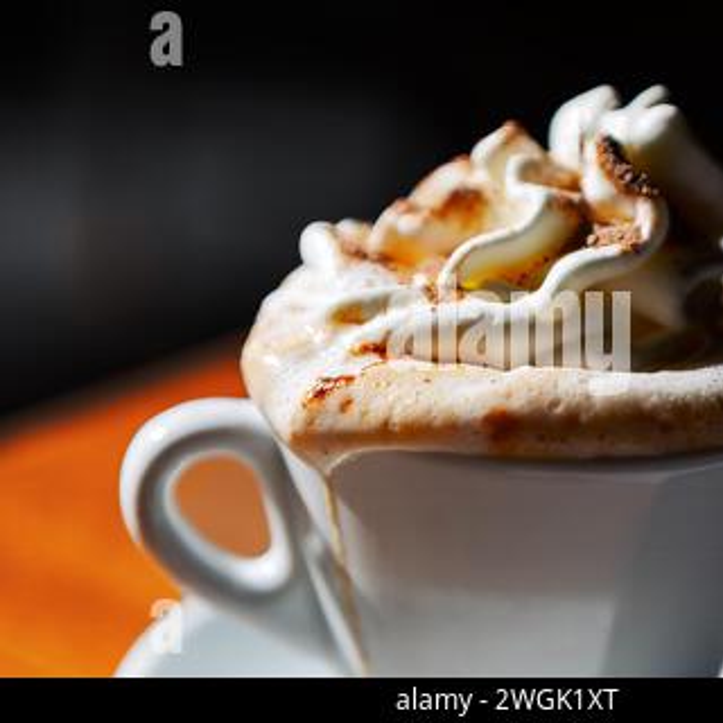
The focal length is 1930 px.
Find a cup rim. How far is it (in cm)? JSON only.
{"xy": [654, 462], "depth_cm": 28.3}
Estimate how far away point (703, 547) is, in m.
0.297
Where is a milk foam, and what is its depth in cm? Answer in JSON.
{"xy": [518, 272], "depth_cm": 31.5}
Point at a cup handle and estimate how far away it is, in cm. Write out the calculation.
Location: (218, 570)
Opposite edges: (150, 421), (358, 674)
Apparent size = sqrt((358 - 150)^2 + (674 - 421)^2) = 328 px
True size: about 5.4 cm
Depth = focal length * true size / apparent size = 1930 * 5.4 / 328 = 31.8 cm
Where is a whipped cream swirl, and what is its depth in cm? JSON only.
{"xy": [541, 231], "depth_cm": 31.5}
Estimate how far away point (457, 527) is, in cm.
28.8
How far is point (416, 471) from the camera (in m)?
0.284
